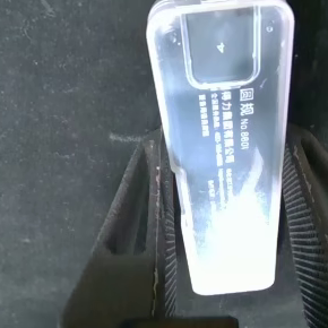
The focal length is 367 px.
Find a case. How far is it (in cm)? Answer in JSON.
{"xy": [222, 152], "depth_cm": 10.7}
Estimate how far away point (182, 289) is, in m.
0.17
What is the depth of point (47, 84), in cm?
10.5
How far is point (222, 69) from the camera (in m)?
0.09
